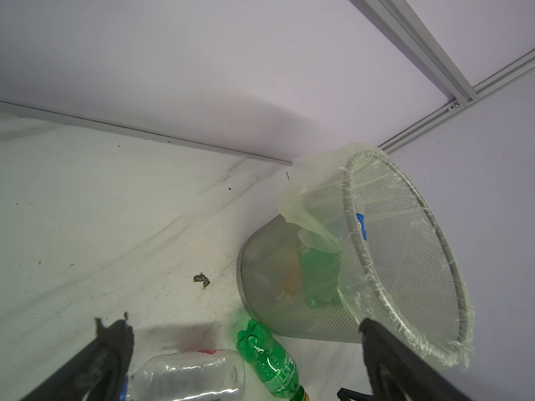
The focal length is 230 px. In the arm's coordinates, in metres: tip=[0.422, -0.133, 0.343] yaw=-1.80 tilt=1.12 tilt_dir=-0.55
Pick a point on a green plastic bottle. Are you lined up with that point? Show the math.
Green plastic bottle: pixel (262, 352)
Spot straight below the gripper: (126, 349)
Error right in the picture ≈ 0.197 m
Error up in the picture ≈ -0.002 m
Picture right, in the arm's axes = (cos(yaw), sin(yaw)) = (cos(-1.80), sin(-1.80)) = (-0.227, -0.974)
Picture up, in the arm's axes = (-sin(yaw), cos(yaw)) = (0.974, -0.227)
Move = error right × picture right + error up × picture up = 0.197 × (-0.227, -0.974) + (-0.002) × (0.974, -0.227) = (-0.047, -0.191) m
Target = tip + move = (0.422, -0.133) + (-0.047, -0.191) = (0.375, -0.324) m
Distance to move = √((-0.047)² + (-0.191)²) = 0.197 m
Lined up (within 0.02 m)? 0.197 ≥ 0.02, so no
